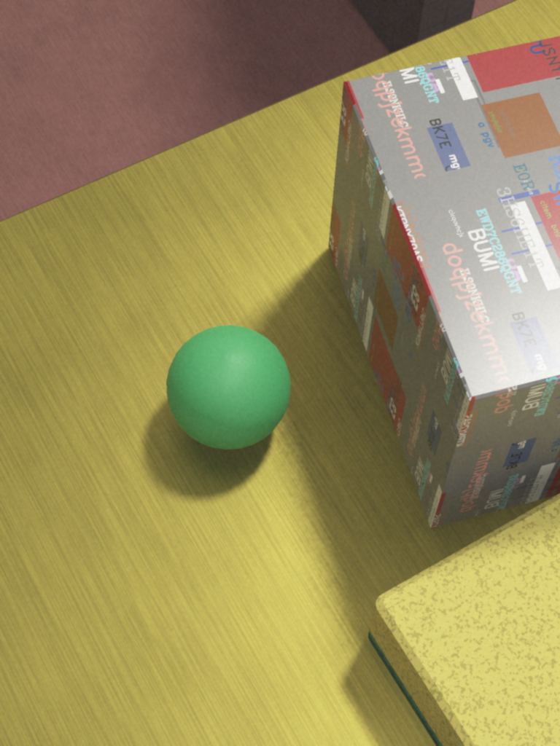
Quick one: point <2, 57> nearer the lens than point <544, 300>? Write 1 for yes and 0 for no. 0
Quick check: how far is the ball seen at <228, 387> from point <544, 300> (cm)? Just the number. 10.2
what is distance of the ball seen at <228, 387> to the camera
Use cm. Just the number. 42.7
distance from point <550, 495> to point <520, 518> (cm)? Just the number. 3.9
What's the z-distance of point <475, 237> from the camera (cm)? Just the number. 39.2
Pick the farther one: point <397, 77> or point <496, 29>. point <496, 29>
For this image, determine the depth of point <550, 495>. Use cm. Just the number. 45.1
